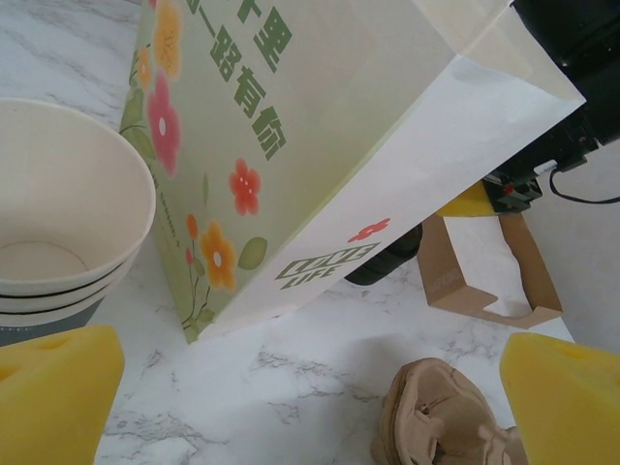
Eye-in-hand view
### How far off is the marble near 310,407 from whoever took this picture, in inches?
About 12.3 in.

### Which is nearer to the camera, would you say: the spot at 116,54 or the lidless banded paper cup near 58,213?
It looks like the lidless banded paper cup near 58,213 is nearer.

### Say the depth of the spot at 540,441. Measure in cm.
I'd say 8.0 cm.

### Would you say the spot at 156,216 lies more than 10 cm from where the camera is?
yes

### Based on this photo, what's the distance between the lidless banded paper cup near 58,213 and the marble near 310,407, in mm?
About 234 mm apart.

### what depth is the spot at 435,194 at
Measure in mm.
That's 196 mm.

